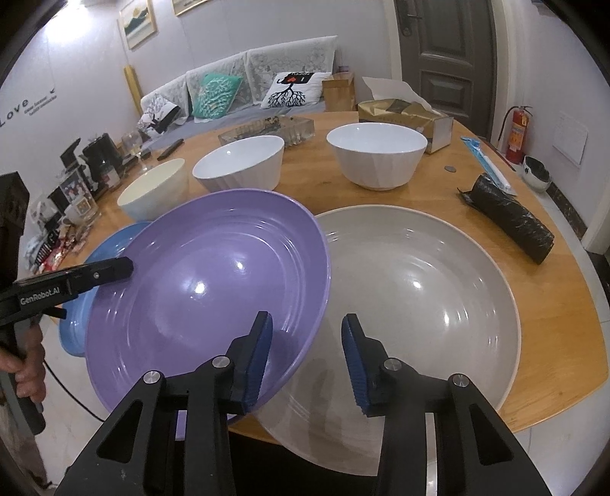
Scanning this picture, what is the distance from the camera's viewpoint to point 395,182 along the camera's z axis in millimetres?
248

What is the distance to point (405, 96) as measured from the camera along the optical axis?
1.045 ft

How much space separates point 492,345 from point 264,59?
6.332ft

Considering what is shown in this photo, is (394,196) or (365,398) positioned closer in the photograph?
(365,398)

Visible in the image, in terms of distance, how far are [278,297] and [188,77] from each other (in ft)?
7.270

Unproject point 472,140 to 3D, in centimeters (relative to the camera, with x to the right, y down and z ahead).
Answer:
(37.2, -26.4, 36.7)

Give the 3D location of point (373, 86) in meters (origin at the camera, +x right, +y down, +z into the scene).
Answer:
(0.132, -0.331, 0.343)

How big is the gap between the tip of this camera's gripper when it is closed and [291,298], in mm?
21

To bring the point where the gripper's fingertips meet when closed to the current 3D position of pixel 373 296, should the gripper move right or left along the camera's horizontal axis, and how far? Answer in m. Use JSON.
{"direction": "right", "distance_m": 0.052}

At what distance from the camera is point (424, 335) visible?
0.143 m

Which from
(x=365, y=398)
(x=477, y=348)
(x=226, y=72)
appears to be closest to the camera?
(x=365, y=398)

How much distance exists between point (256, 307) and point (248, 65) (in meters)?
1.886

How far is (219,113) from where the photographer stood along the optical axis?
1427mm

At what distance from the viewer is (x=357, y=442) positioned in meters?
0.100

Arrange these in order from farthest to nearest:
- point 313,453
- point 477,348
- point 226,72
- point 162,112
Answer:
point 162,112 > point 226,72 > point 477,348 > point 313,453

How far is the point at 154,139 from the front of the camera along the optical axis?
1542mm

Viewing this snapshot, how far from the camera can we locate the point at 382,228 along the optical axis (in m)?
0.203

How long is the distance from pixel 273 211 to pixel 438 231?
14.2 centimetres

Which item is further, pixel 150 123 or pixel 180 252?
pixel 150 123

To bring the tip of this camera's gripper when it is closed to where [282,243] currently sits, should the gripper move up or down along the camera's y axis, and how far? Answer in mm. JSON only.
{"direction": "up", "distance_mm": 48}

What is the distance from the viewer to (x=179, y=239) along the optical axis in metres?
0.196

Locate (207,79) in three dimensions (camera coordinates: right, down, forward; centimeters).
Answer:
(-76.3, -143.1, 134.2)

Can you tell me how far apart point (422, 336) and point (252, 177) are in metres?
0.222

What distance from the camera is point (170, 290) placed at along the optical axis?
17.1cm

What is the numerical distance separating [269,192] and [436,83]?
2198 millimetres

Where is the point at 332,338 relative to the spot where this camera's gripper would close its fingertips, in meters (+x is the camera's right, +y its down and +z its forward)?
(0.019, 0.018, 0.027)

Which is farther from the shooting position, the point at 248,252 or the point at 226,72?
the point at 226,72
